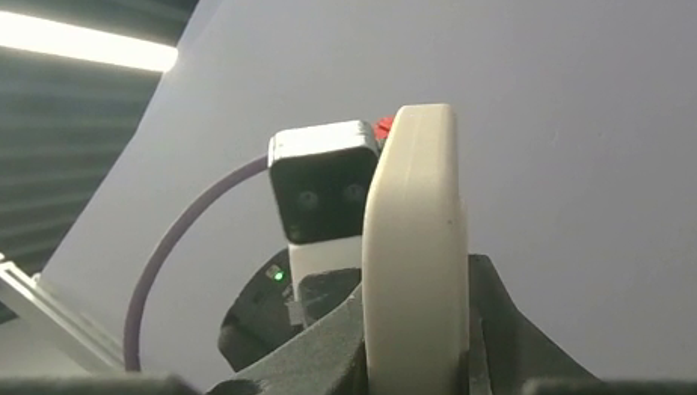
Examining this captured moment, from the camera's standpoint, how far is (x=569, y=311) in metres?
0.727

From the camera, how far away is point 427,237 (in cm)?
8.8

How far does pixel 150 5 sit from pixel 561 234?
9.447 feet

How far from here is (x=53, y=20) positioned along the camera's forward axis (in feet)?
9.280

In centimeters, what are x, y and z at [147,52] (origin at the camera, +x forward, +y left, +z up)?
(305.3, 86.5, 64.1)

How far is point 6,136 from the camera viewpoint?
302.0 cm

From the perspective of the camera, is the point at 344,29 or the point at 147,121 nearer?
the point at 344,29

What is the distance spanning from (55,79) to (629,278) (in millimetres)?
2869

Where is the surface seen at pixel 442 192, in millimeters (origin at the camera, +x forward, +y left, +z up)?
(91, -13, 1)

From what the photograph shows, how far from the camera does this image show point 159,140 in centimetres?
86.2

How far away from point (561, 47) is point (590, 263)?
245 mm

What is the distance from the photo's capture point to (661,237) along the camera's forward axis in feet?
2.238

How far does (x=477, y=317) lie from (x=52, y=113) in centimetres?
333.1

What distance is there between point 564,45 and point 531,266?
0.826ft

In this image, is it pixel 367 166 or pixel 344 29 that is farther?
pixel 344 29

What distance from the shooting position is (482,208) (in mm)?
743

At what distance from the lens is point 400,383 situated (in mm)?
87

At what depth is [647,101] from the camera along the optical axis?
66.8 cm

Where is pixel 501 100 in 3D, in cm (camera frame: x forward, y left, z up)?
(71.9, -17.3, 11.0)

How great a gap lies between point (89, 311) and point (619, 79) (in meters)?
0.728

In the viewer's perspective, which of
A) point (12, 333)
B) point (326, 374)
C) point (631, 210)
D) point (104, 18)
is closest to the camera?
point (326, 374)

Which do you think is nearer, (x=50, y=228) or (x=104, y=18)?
(x=104, y=18)

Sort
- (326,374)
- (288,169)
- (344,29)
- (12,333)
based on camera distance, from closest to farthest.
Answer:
(326,374), (288,169), (344,29), (12,333)
